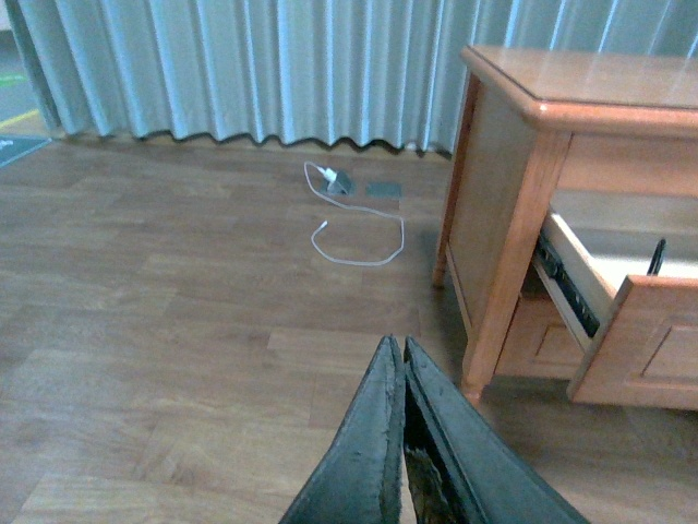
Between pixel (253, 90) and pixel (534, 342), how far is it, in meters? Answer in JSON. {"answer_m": 1.41}
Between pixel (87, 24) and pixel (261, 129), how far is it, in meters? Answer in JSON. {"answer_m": 0.68}
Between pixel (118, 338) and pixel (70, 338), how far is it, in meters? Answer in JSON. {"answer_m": 0.09}
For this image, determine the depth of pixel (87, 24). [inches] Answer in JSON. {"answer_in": 60}
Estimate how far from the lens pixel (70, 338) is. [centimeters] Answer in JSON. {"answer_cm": 85}
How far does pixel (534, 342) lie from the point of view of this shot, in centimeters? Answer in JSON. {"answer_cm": 61}
